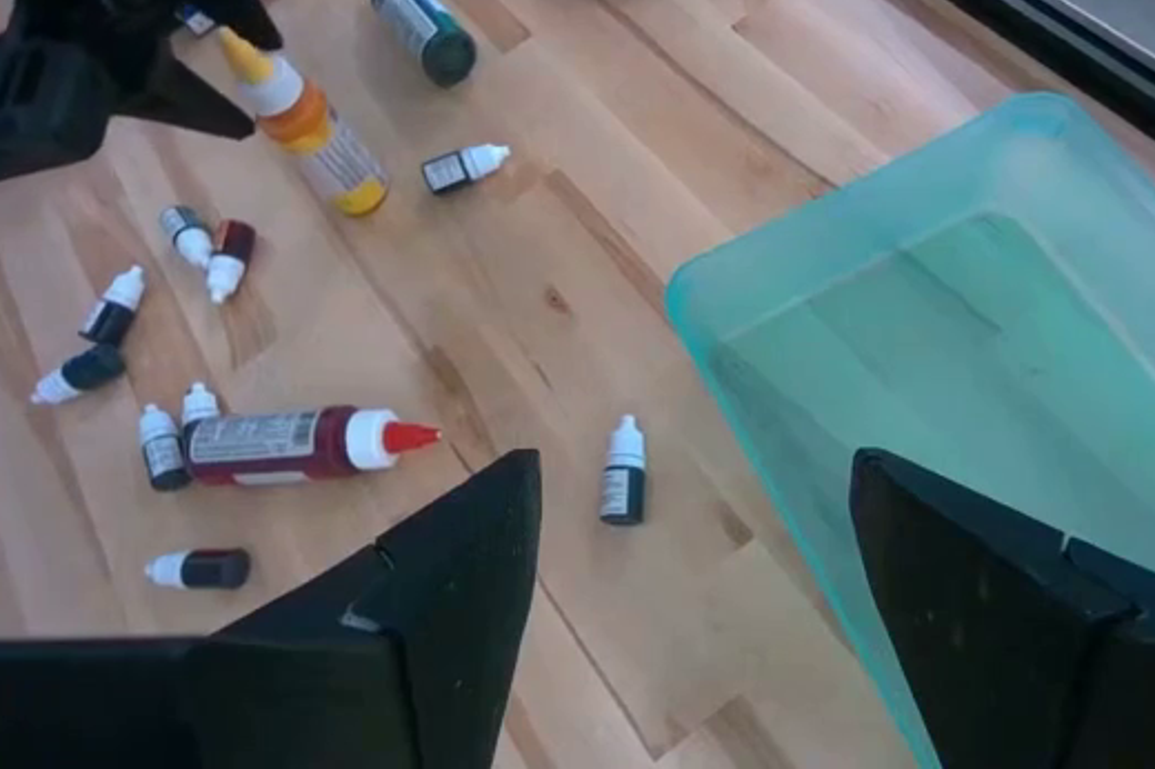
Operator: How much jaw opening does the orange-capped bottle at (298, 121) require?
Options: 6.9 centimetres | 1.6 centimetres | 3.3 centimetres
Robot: 3.3 centimetres
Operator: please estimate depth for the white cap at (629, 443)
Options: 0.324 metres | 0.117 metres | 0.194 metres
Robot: 0.324 metres
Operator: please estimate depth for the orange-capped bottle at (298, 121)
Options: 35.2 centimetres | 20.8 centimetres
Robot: 35.2 centimetres
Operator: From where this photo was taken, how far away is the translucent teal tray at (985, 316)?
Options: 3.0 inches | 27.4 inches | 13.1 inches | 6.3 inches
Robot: 13.1 inches
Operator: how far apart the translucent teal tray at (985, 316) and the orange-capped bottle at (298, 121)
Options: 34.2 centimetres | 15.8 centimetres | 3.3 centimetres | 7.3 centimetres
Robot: 34.2 centimetres
